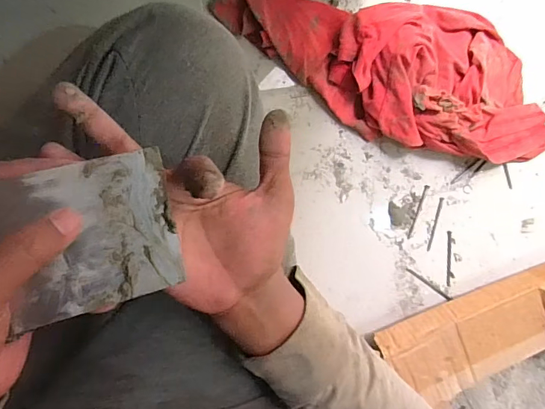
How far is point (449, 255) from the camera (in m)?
0.56
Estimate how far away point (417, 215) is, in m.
0.56
